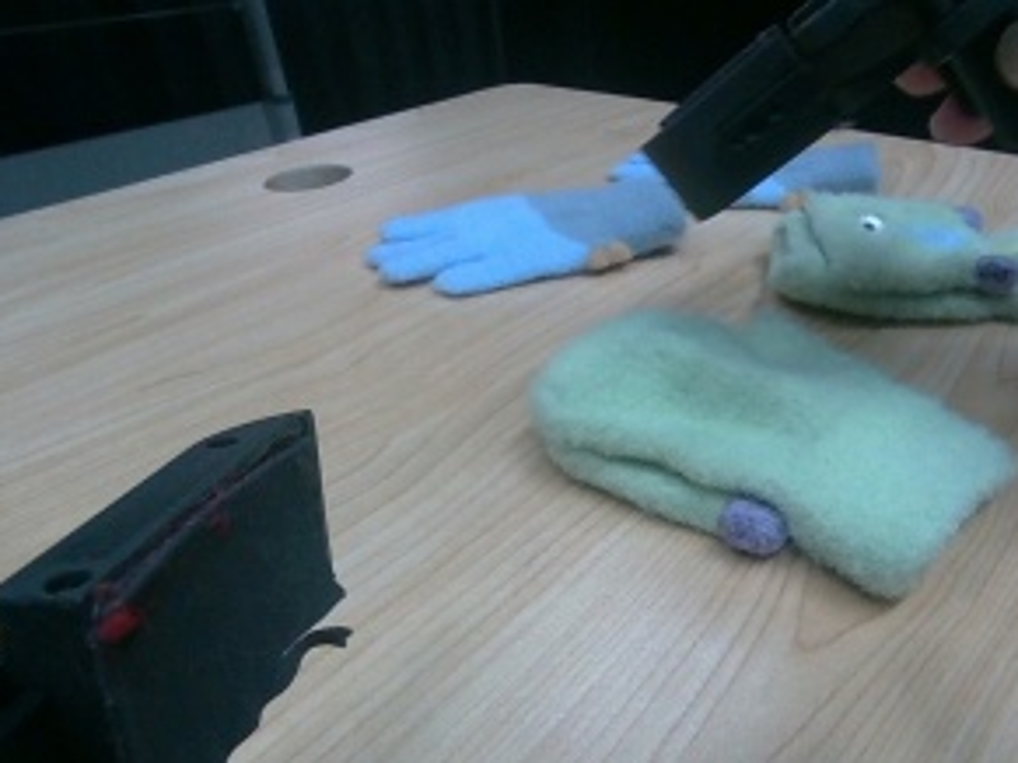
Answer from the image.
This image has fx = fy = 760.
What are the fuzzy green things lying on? A wooden table
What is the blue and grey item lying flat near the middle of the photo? It is a knitted glove.
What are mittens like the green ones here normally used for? They are worn to keep hands warm.
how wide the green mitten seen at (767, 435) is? 10.7 centimetres
